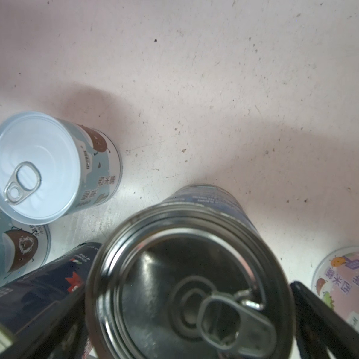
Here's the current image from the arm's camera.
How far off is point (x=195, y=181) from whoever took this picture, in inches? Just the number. 7.4
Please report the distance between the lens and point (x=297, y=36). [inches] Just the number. 6.6
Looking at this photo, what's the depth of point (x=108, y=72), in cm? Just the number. 19.9
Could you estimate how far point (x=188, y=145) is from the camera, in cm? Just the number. 18.8
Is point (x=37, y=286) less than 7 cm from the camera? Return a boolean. false
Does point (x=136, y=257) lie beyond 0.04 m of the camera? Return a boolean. true
